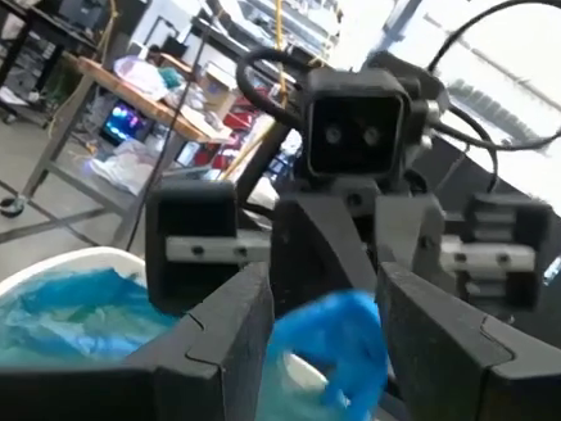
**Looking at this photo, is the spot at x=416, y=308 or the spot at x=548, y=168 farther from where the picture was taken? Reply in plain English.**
That's the spot at x=548, y=168.

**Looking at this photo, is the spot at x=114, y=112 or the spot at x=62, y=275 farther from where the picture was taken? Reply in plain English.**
That's the spot at x=114, y=112.

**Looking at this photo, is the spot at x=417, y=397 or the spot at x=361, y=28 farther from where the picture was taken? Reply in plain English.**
That's the spot at x=361, y=28.

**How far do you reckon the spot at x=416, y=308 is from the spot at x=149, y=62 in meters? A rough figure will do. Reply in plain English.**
2.7 m

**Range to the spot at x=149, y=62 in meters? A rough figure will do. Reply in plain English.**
2.5 m from the camera.

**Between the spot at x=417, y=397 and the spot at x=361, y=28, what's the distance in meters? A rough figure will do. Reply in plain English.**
Roughly 4.2 m in a straight line.

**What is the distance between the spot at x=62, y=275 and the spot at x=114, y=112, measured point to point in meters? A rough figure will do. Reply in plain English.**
I'd say 3.8 m.

